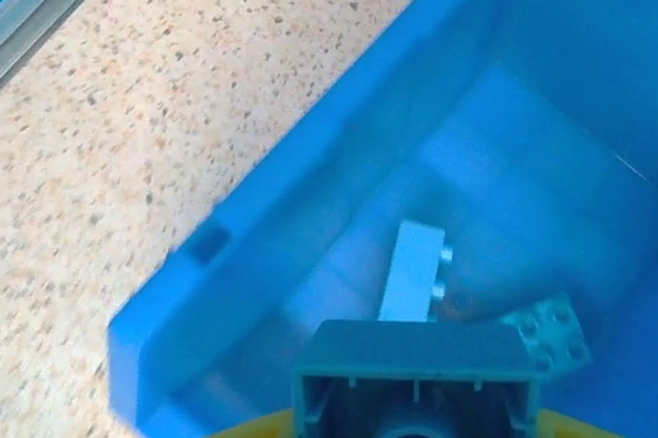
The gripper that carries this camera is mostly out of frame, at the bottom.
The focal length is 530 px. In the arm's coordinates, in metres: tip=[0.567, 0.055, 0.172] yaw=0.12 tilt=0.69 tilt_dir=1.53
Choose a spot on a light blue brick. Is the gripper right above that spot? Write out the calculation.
Light blue brick: pixel (415, 419)
Where the gripper would land: (415, 435)
Error right in the image ≈ -0.002 m
Error up in the image ≈ 0.005 m
Image right, in the arm's axes = (cos(yaw), sin(yaw)) = (cos(0.12), sin(0.12)) = (0.993, 0.120)
Image up, in the arm's axes = (-sin(yaw), cos(yaw)) = (-0.120, 0.993)
Move = error right × image right + error up × image up = -0.002 × (0.993, 0.120) + 0.005 × (-0.120, 0.993) = (-0.003, 0.005) m
Goal = tip + move = (0.567, 0.055) + (-0.003, 0.005) = (0.564, 0.060) m
Length of the move = √((-0.003)² + 0.005²) = 0.006 m
Lined up (within 0.02 m)? 0.006 < 0.02, so yes
